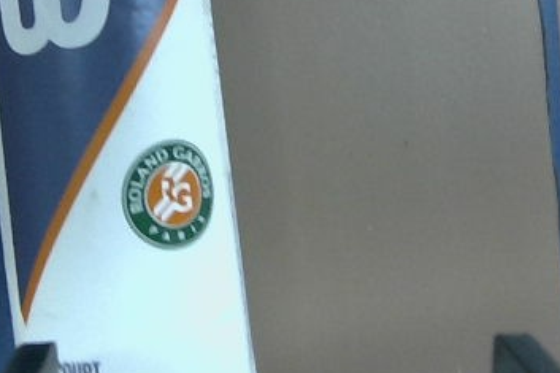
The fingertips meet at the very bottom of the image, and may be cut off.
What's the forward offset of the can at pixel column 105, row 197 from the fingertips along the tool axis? 4.5 cm
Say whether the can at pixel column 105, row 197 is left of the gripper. Yes
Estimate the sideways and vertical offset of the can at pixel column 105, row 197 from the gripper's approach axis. Left: 4.2 cm; up: 2.3 cm
